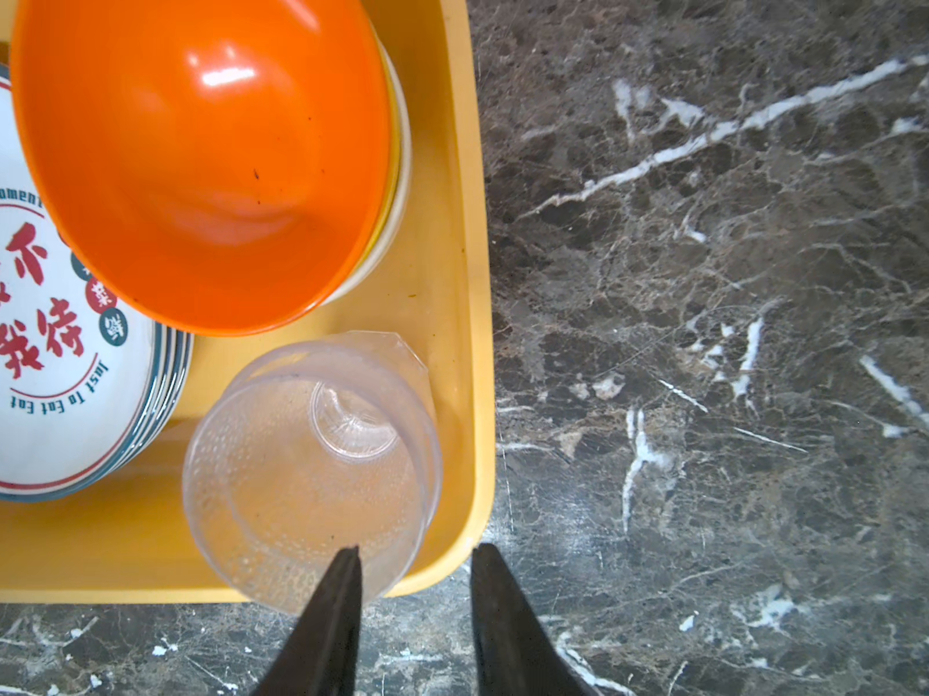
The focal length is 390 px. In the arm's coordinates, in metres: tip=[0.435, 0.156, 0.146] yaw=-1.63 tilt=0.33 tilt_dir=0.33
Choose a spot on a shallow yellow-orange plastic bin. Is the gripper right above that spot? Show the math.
Shallow yellow-orange plastic bin: at (101, 544)
Where the gripper would land: (441, 402)
Offset right in the picture ~ -0.176 m
Offset up in the picture ~ -0.066 m
Picture right, in the arm's axes = (cos(yaw), sin(yaw)) = (cos(-1.63), sin(-1.63)) = (-0.059, -0.998)
Picture up, in the arm's axes = (-sin(yaw), cos(yaw)) = (0.998, -0.059)
Move = offset right * picture right + offset up * picture up = -0.176 * (-0.059, -0.998) + (-0.066) * (0.998, -0.059) = (-0.055, 0.180) m
Goal = tip + move = (0.435, 0.156) + (-0.055, 0.180) = (0.380, 0.336) m
Length of the move = sqrt((-0.055)**2 + 0.180**2) = 0.188 m
Lined up (within 0.02 m)? 0.188 >= 0.02, so no
